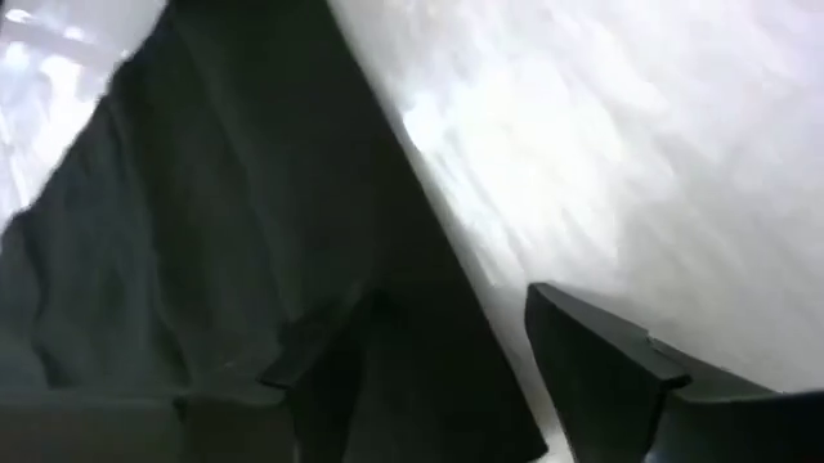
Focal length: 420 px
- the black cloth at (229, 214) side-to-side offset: 0.086 m left
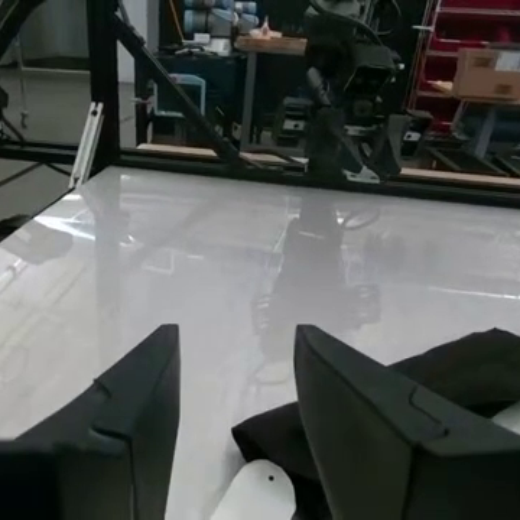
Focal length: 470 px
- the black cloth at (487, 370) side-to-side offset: 0.184 m right
